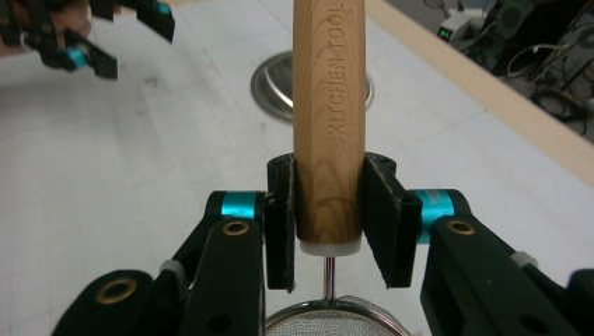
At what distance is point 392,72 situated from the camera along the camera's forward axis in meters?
0.394

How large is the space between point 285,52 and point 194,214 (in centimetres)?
25.0

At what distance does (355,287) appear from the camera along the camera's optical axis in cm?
22.7

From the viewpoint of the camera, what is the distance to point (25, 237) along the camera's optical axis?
9.62 inches

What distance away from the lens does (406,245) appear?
2.85 inches

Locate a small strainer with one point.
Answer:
(336, 322)

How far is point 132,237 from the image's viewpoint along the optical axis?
0.809ft

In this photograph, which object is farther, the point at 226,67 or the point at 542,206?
the point at 226,67

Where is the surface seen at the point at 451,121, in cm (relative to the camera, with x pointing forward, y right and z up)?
(34.1, 17.5, 5.4)

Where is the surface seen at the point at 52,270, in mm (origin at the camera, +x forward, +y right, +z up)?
(229, -185, -78)

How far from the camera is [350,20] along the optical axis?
83 mm

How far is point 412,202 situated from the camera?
7.0 centimetres

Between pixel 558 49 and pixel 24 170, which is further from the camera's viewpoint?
pixel 558 49

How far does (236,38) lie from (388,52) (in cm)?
21.6

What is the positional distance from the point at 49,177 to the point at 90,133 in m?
0.057

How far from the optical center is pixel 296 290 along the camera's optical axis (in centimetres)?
22.5

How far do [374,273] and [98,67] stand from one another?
26.3cm

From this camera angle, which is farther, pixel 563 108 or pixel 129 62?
pixel 563 108
